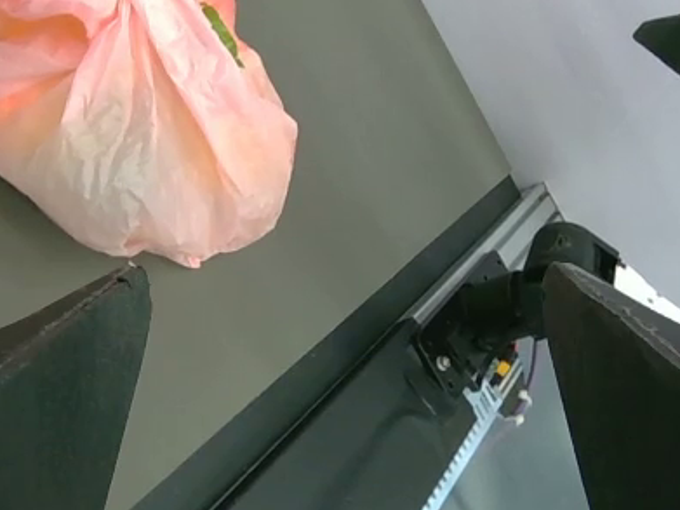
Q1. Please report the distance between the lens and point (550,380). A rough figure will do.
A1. 0.77 m

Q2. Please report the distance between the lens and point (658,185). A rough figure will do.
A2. 0.83 m

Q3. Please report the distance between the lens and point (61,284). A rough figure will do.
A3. 0.39 m

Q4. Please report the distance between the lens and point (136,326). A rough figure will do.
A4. 0.14 m

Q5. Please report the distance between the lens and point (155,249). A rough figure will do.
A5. 0.39 m

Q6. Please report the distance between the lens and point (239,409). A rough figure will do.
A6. 0.46 m

